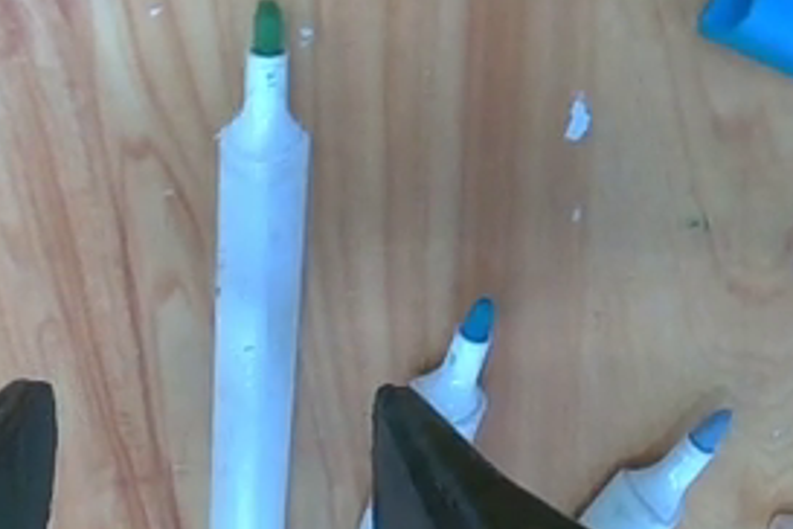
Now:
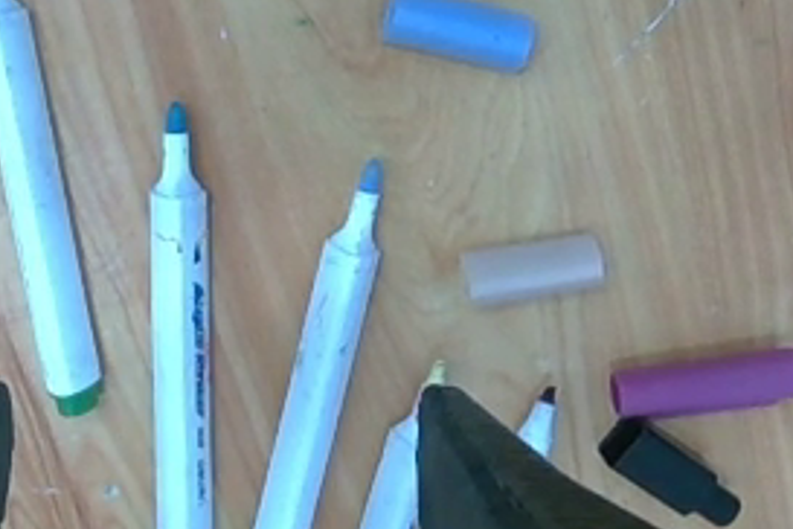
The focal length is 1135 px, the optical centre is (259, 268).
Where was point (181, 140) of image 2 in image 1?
[480, 349]
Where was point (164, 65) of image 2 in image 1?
[478, 235]
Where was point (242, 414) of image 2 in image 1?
out of view
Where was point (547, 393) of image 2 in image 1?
out of view
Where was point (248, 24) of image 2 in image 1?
[617, 211]
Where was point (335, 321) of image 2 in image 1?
out of view
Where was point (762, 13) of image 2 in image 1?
out of view
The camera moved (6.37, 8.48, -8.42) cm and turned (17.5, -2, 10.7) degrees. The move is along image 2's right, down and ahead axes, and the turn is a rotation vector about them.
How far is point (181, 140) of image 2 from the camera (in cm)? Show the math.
Same point in image 1: (480, 349)
Lens distortion: small
With the camera's turn undone = (480, 349) rotated by (-17.5, 2, -10.7) degrees = (584, 666)
Parallax in y = 666 - 140 = 526 px
Pixels from centre = 666 - 268 = 398 px
Depth = (focal length * move down - pixels from centre * move ahead) / parallax = (1135 * 8.48 - 398 * (-8.42)) / 526 = (9624.8 - (-3351.16)) / 526 = 12975.96 / 526 = 24.7 cm
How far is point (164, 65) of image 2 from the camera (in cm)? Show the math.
Same point in image 1: (478, 235)
Lens distortion: small
With the camera's turn undone = (478, 235) rotated by (-17.5, 2, -10.7) degrees = (550, 542)
Parallax in y = 542 - 65 = 477 px
Pixels from centre = 542 - 268 = 274 px
Depth = (focal length * move down - pixels from centre * move ahead) / parallax = (1135 * 8.48 - 274 * (-8.42)) / 477 = (9624.8 - (-2307.08)) / 477 = 11931.88 / 477 = 25.0 cm
